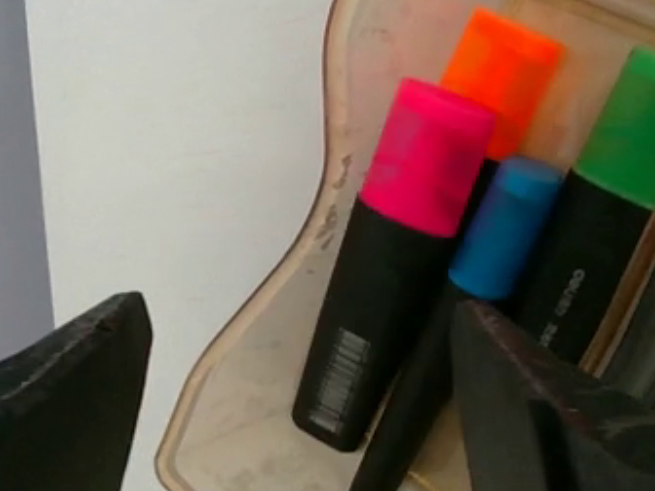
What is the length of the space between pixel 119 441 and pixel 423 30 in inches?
4.54

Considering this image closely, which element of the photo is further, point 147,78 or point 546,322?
point 147,78

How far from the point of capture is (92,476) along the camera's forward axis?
119 millimetres

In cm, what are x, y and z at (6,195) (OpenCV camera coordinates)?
(-15.1, -2.3, 35.9)

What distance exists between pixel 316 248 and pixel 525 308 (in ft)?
0.18

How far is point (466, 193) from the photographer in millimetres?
189

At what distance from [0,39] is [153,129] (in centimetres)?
12.8

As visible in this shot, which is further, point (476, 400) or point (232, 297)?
point (232, 297)

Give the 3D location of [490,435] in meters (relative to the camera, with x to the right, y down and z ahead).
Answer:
(0.025, 0.029, 0.119)

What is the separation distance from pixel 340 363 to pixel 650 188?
91 mm

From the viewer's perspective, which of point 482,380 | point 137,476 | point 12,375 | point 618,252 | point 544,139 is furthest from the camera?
point 137,476

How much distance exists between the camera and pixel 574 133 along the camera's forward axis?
193 mm

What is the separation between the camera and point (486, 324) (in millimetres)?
127

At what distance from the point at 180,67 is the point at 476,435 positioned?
0.632 ft

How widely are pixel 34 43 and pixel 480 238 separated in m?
0.23

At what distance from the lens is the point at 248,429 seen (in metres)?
0.21

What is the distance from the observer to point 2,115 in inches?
14.13

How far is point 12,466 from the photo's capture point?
0.294ft

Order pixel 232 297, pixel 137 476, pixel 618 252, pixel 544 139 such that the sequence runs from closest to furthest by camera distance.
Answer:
1. pixel 618 252
2. pixel 544 139
3. pixel 232 297
4. pixel 137 476

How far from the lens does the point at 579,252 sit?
0.587 feet

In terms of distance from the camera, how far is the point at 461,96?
188mm

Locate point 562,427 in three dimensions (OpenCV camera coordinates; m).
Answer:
(0.026, 0.020, 0.085)
